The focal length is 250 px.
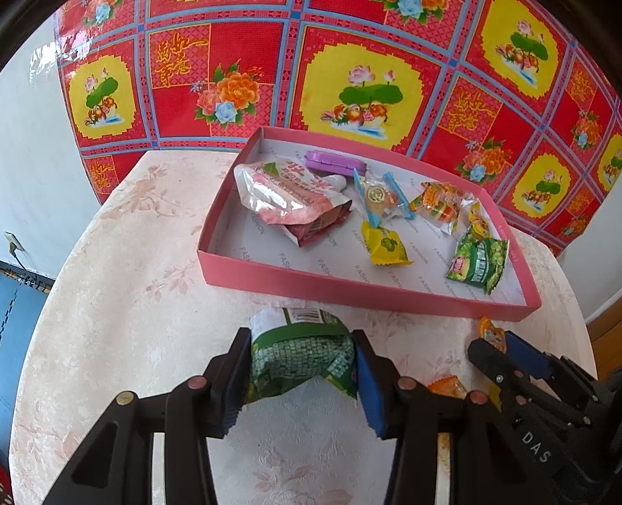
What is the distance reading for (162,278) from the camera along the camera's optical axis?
0.142 m

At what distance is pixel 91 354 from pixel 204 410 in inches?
4.14

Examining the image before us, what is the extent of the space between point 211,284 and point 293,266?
0.054 meters

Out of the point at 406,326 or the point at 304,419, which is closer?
the point at 304,419

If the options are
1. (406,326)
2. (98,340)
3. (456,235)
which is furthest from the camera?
(456,235)

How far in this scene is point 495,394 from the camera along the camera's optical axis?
0.394ft

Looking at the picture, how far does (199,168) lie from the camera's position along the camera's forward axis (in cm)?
21.9

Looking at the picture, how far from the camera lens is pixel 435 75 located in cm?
17.3

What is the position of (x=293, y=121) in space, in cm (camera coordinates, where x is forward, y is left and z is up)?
(22.8, 1.6, 13.3)

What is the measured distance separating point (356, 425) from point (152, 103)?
13.02 inches

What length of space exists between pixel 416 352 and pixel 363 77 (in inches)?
9.15

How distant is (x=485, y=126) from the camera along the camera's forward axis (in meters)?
0.202

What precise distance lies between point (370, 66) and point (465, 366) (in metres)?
0.259

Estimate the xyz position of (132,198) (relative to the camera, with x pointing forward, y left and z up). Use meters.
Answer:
(0.178, 0.158, 0.052)

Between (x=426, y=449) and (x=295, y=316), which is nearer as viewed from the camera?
(x=426, y=449)

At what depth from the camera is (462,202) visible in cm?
23.6

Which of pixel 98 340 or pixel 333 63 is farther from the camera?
pixel 333 63

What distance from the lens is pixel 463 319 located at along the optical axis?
0.542 ft

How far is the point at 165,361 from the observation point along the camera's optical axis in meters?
0.111

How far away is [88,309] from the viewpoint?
4.37 inches

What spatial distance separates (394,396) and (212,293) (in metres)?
0.118

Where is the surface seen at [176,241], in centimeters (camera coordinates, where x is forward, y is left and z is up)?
(16.2, 9.7, 0.9)

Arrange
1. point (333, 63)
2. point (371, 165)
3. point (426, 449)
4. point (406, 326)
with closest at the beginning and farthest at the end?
point (426, 449)
point (406, 326)
point (333, 63)
point (371, 165)
